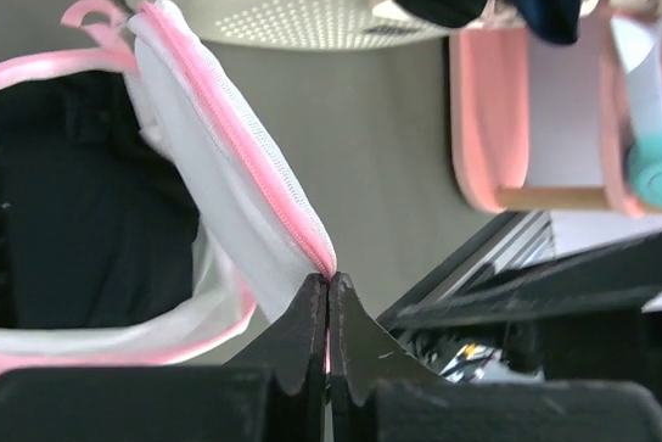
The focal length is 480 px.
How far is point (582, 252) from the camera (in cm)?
16.6
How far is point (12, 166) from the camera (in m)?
0.209
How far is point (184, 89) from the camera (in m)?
0.147
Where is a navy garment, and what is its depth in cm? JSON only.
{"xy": [101, 213], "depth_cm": 22.7}
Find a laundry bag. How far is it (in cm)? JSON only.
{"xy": [263, 238], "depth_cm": 15.2}
